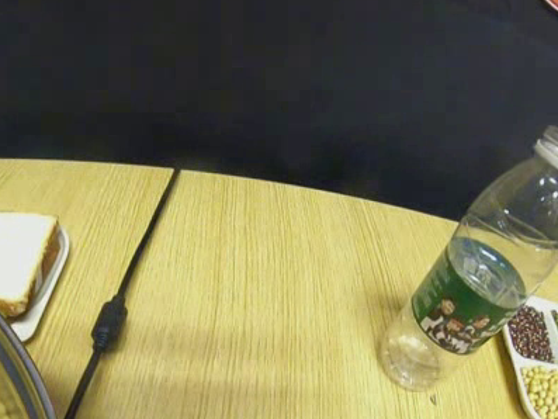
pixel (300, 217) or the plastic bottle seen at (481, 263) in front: plastic bottle seen at (481, 263)
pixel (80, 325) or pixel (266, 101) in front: pixel (80, 325)
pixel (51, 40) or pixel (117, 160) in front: pixel (51, 40)
